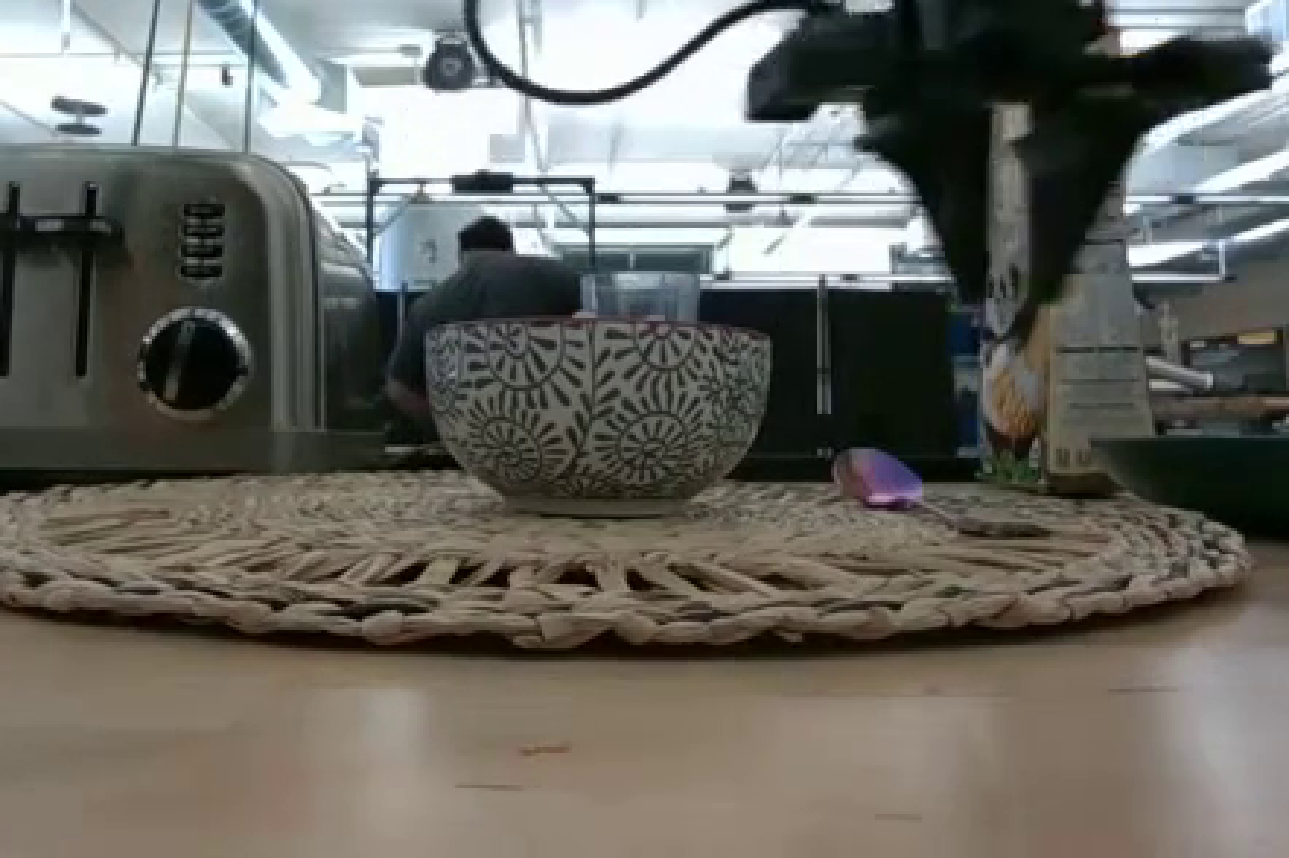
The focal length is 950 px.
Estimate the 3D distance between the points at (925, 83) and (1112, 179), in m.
0.07
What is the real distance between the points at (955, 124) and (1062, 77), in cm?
6.3
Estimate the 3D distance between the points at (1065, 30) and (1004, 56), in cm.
2.4
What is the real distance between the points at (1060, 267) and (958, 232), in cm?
4.1
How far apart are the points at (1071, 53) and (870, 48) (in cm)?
8.3
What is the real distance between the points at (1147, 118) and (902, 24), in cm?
9.2
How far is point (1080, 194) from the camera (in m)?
0.33
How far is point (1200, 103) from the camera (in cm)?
36.8
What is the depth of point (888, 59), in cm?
31.4
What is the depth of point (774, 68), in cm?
31.6
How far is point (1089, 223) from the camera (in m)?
0.34
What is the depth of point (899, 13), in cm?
36.8
